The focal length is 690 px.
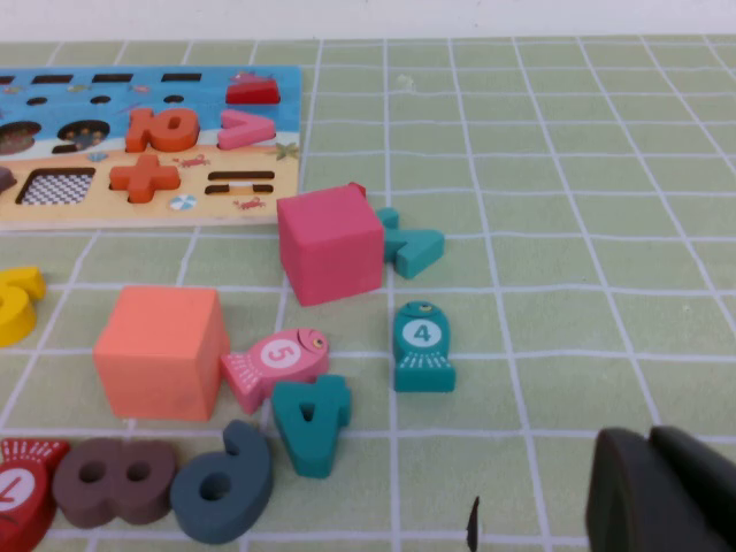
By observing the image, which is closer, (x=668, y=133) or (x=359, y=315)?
(x=359, y=315)

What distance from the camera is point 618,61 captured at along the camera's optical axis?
510 millimetres

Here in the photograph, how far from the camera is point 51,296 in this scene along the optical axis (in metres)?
0.31

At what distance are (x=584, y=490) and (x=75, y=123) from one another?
1.145 ft

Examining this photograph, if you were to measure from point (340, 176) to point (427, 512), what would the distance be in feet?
0.69

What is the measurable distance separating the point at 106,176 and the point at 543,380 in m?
0.25

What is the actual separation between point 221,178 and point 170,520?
20.4 cm

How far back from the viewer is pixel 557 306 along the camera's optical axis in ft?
1.01

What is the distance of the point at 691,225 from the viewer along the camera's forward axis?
1.170 ft

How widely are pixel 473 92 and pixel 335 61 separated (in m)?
0.11

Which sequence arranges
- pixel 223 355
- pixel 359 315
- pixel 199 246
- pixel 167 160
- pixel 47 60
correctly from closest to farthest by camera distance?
pixel 223 355, pixel 359 315, pixel 199 246, pixel 167 160, pixel 47 60

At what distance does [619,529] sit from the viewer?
0.10 meters

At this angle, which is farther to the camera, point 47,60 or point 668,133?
point 47,60

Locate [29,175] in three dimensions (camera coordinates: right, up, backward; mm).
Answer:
(-177, 59, -376)

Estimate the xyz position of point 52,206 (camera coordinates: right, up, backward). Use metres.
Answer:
(-0.156, 0.040, -0.357)

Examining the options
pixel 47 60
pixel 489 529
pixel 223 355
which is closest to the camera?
pixel 489 529

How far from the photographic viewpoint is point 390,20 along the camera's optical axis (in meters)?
0.54

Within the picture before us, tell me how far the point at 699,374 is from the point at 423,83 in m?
0.28

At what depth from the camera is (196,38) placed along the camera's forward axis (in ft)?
1.77

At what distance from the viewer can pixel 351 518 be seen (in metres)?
0.23

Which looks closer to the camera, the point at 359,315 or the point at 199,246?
the point at 359,315

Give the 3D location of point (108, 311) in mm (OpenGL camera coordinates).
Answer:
(-109, -12, -303)

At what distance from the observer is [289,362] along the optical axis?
264 millimetres
